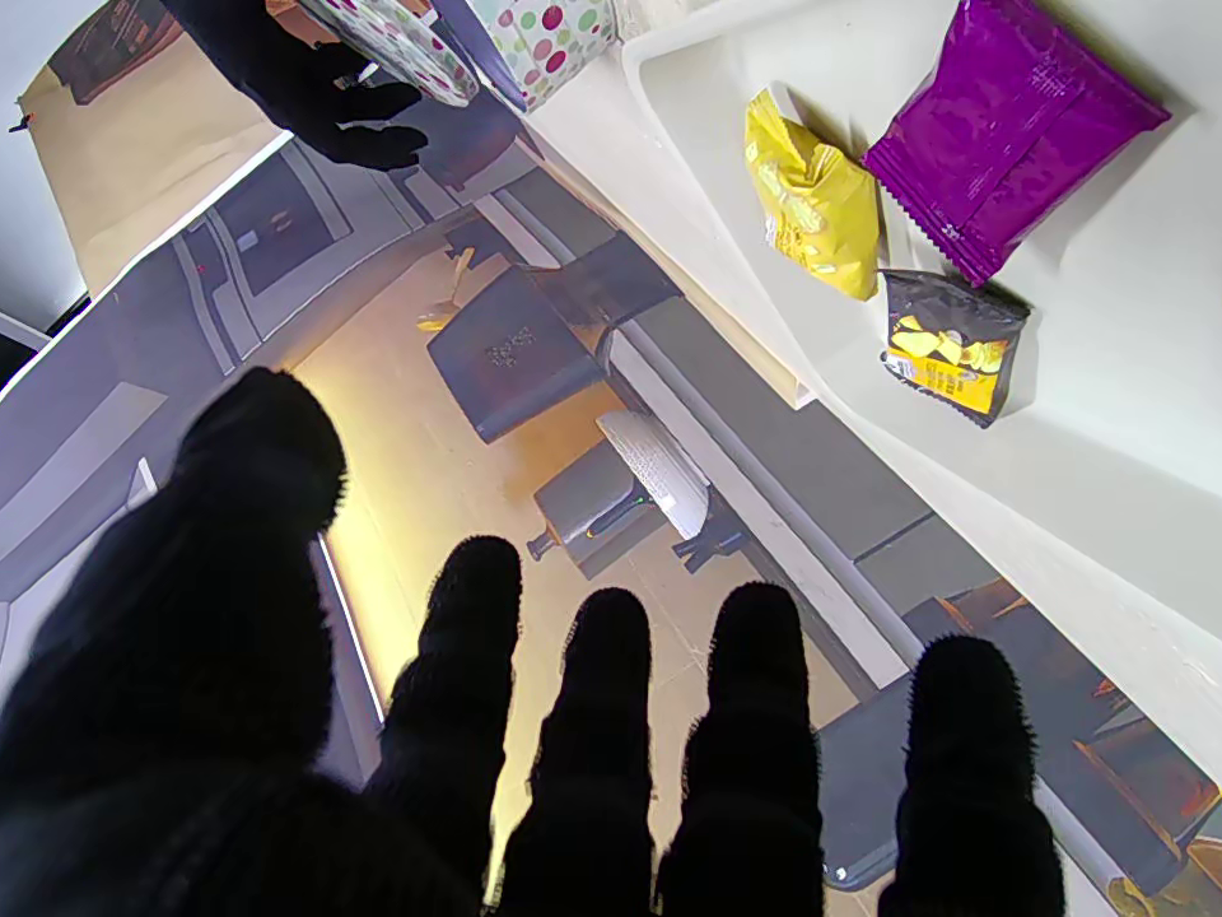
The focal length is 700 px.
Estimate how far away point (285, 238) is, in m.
0.968
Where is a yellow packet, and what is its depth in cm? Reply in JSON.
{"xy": [816, 189], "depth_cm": 26.6}
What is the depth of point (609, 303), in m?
0.701
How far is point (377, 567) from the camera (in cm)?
68.2
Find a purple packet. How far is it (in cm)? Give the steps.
Location: (1020, 116)
Edge pixels: (941, 56), (1066, 195)
Apparent size = √((1066 − 941)² + (195 − 56)²) = 187 px
True size ≈ 5.0 cm
Distance = focal length × true size ÷ apparent size = 700 × 5.0 ÷ 187 = 18.7 cm
